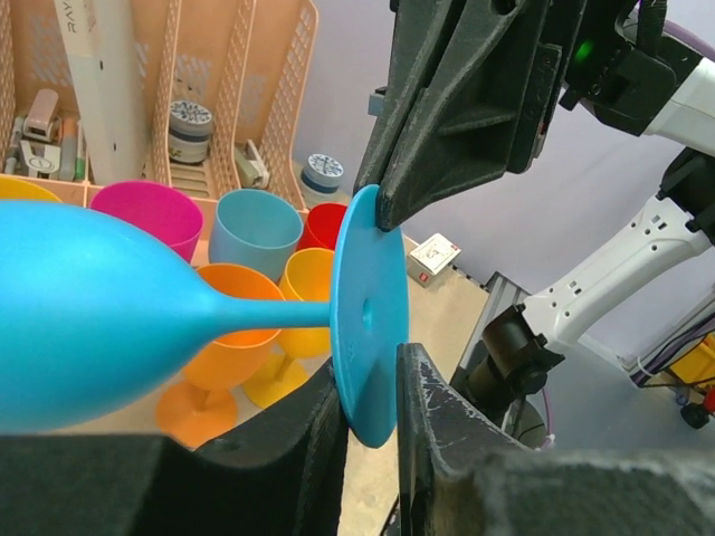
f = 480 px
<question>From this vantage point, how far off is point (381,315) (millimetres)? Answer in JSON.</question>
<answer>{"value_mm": 142}</answer>
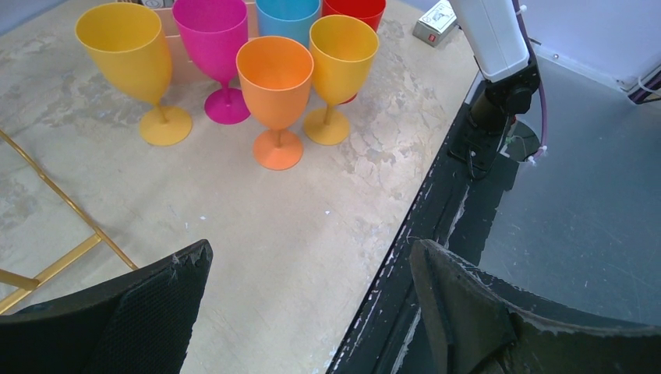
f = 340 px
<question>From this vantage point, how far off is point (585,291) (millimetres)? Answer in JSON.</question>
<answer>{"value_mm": 450}</answer>
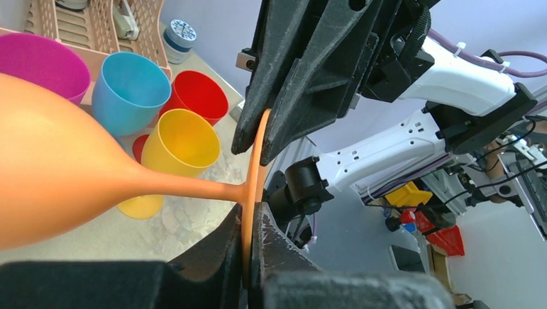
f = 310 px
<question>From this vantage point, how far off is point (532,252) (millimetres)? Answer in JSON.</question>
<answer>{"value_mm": 2320}</answer>
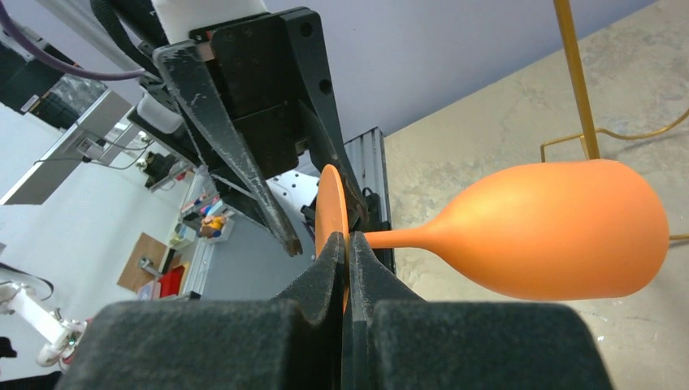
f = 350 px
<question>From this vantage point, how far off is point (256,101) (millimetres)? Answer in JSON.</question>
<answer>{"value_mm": 216}</answer>
